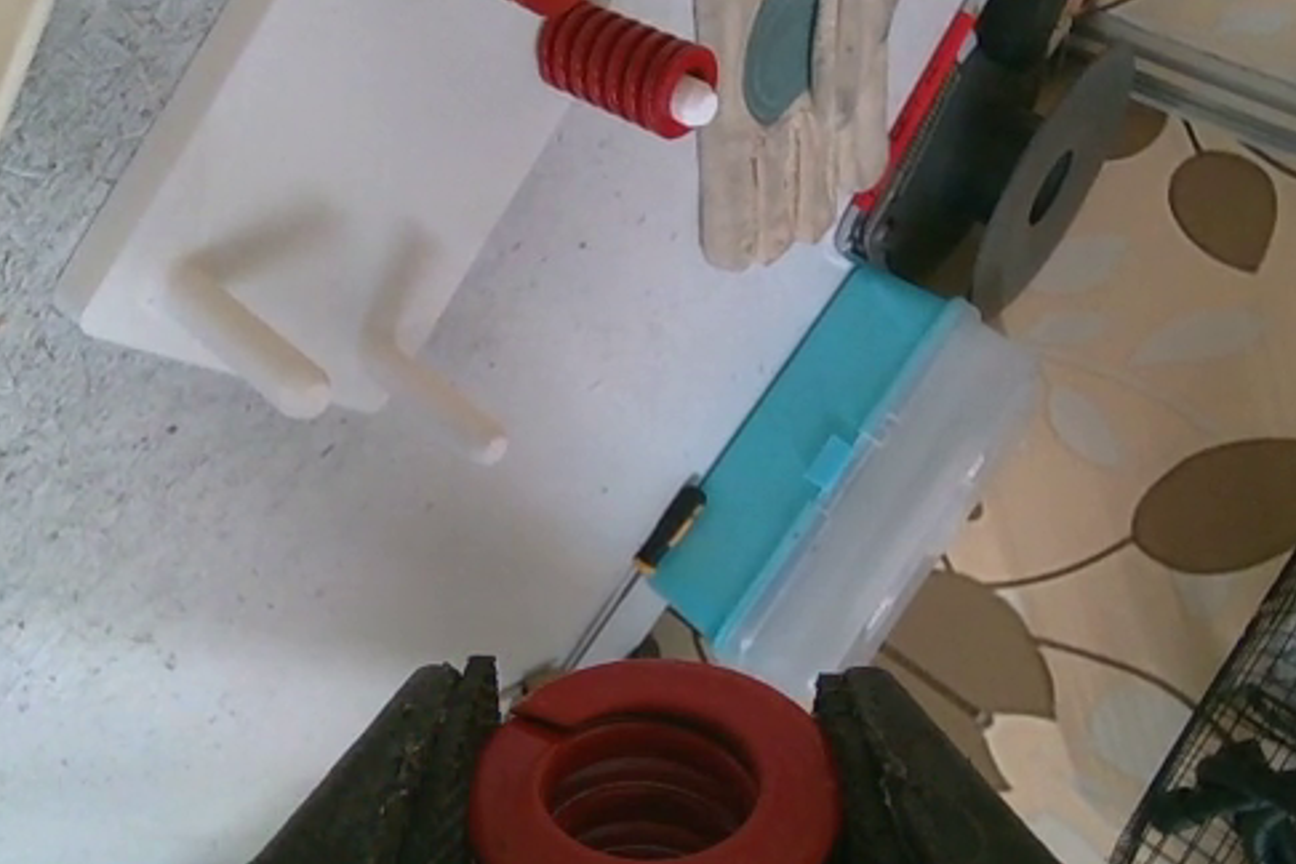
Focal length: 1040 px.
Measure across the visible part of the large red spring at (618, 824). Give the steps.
True span ≈ 2.8 cm
Opposite edges: (470, 824), (841, 824)
Apparent span = 841 - 470 = 371 px
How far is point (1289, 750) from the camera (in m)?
0.548
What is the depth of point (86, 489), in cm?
30.3
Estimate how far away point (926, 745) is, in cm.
7.2
